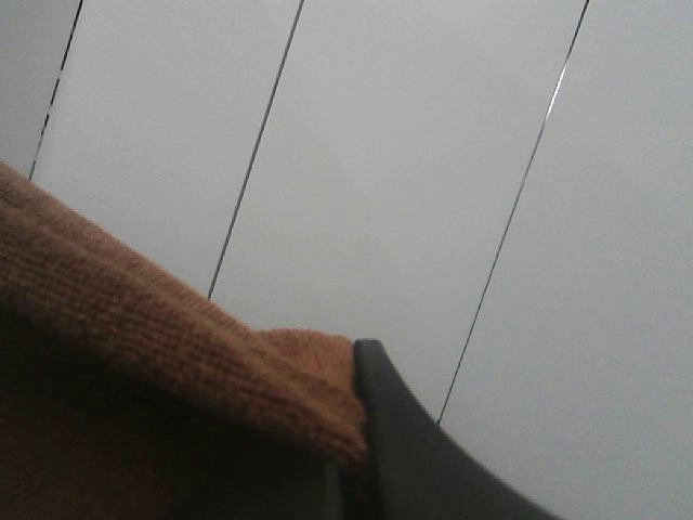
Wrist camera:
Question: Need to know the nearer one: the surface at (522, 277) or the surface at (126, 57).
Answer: Of the surface at (522, 277) and the surface at (126, 57), the lower depth value goes to the surface at (522, 277).

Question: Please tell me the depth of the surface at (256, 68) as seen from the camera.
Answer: The distance between the lens and the surface at (256, 68) is 833 mm.

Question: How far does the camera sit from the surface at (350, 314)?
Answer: The range from the camera to the surface at (350, 314) is 782 mm.

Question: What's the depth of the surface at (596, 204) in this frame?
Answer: The surface at (596, 204) is at a depth of 734 mm.

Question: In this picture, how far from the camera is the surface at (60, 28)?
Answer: The distance between the lens and the surface at (60, 28) is 892 mm.

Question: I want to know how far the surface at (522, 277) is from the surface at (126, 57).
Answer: Going straight from the surface at (522, 277) to the surface at (126, 57) covers 694 mm.

